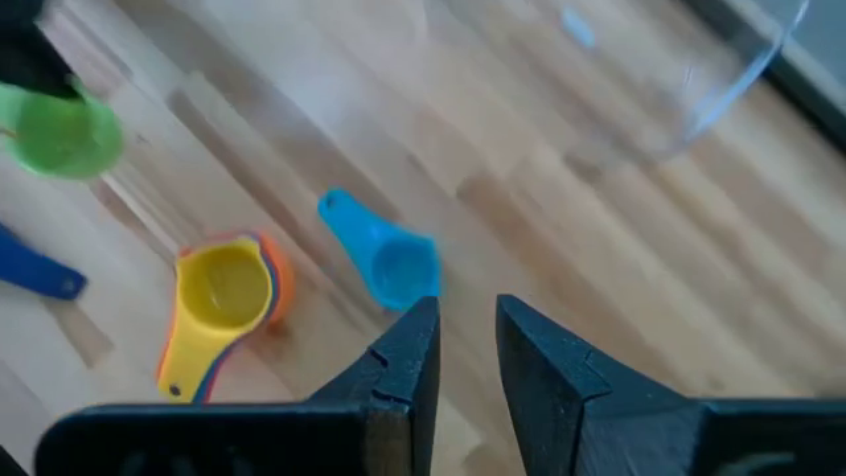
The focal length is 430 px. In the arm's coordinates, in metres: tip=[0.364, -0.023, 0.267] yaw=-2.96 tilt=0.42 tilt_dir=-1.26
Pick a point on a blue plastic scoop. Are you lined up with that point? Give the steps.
Blue plastic scoop: pixel (391, 253)
Going straight down, the gripper lands at: (463, 278)
Gap right in the picture ≈ -0.061 m
Gap up in the picture ≈ 0.022 m
Picture right, in the arm's axes = (cos(yaw), sin(yaw)) = (cos(-2.96), sin(-2.96)) = (-0.984, -0.181)
Picture up, in the arm's axes = (-sin(yaw), cos(yaw)) = (0.181, -0.984)
Move = gap right * picture right + gap up * picture up = -0.061 * (-0.984, -0.181) + 0.022 * (0.181, -0.984) = (0.064, -0.011) m
New position = tip + move = (0.364, -0.023) + (0.064, -0.011) = (0.428, -0.034) m
Distance to move = sqrt(0.064^2 + (-0.011)^2) = 0.065 m
Lined up (within 0.02 m)? 0.065 >= 0.02, so no
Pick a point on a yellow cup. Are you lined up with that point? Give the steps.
Yellow cup: pixel (233, 271)
Going straight down, the gripper lands at: (463, 278)
Gap right in the picture ≈ -0.190 m
Gap up in the picture ≈ 0.006 m
Picture right, in the arm's axes = (cos(yaw), sin(yaw)) = (cos(-2.96), sin(-2.96)) = (-0.984, -0.181)
Picture up, in the arm's axes = (-sin(yaw), cos(yaw)) = (0.181, -0.984)
Move = gap right * picture right + gap up * picture up = -0.190 * (-0.984, -0.181) + 0.006 * (0.181, -0.984) = (0.188, 0.028) m
New position = tip + move = (0.364, -0.023) + (0.188, 0.028) = (0.552, 0.005) m
Distance to move = sqrt(0.188^2 + 0.028^2) = 0.190 m
Lined up (within 0.02 m)? 0.190 >= 0.02, so no
